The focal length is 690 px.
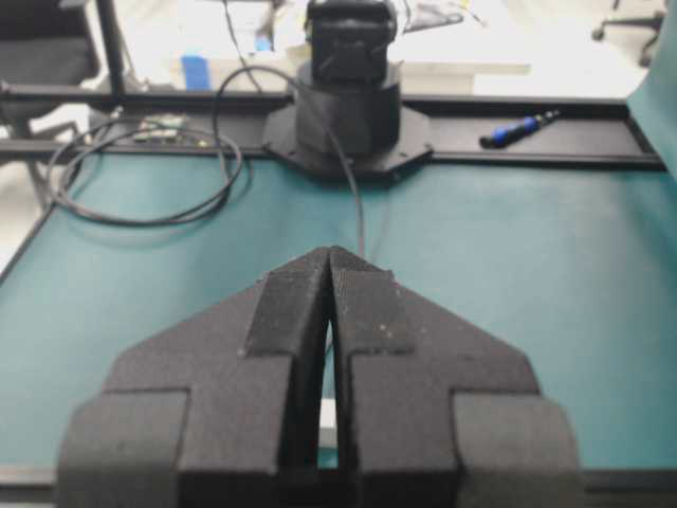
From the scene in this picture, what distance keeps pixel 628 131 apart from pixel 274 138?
18.42 inches

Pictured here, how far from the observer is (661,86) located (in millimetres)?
765

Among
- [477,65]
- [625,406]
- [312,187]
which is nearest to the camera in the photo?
[625,406]

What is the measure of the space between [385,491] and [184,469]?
0.023 m

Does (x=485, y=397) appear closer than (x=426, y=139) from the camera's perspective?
Yes

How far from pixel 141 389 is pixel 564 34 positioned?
4418 millimetres

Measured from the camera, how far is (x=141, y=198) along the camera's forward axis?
0.768 metres

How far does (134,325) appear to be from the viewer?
58.4 cm

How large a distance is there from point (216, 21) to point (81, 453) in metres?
1.575

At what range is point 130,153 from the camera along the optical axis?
868mm

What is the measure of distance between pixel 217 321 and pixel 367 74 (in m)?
0.609

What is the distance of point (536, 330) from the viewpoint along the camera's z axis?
0.578m

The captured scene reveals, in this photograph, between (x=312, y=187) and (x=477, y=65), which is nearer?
(x=312, y=187)

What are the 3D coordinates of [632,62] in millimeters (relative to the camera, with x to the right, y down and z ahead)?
(1565, -1056, 3611)

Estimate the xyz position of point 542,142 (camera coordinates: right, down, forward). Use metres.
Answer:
(0.266, -0.155, 0.881)

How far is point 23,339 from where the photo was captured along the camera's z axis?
1.865ft

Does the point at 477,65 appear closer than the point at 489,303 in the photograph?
No

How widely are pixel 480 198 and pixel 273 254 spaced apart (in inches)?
9.96

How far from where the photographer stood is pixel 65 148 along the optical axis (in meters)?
0.844

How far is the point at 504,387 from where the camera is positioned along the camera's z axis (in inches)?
3.12

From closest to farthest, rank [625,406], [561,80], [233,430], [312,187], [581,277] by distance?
1. [233,430]
2. [625,406]
3. [581,277]
4. [312,187]
5. [561,80]

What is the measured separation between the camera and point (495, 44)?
1355 mm

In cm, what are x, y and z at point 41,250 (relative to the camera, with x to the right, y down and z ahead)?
(-29.1, -1.3, 68.2)
